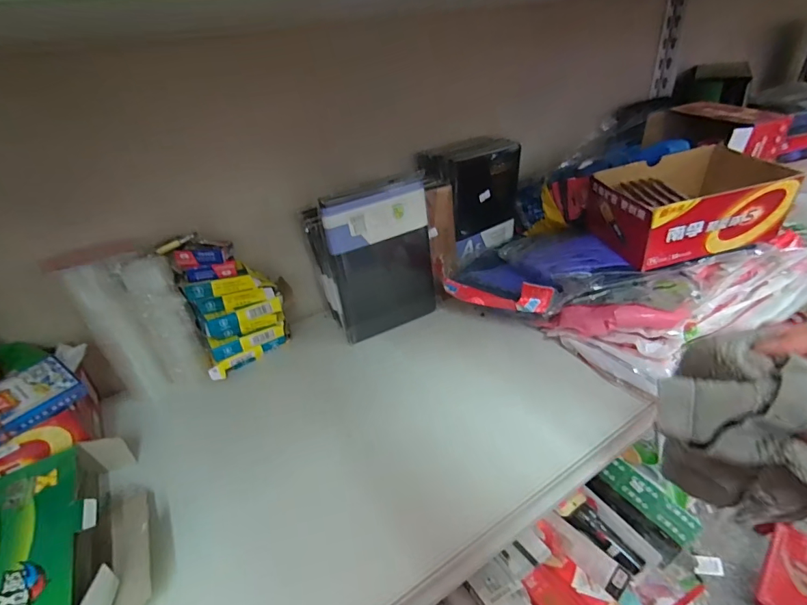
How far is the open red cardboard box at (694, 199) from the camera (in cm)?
61.5
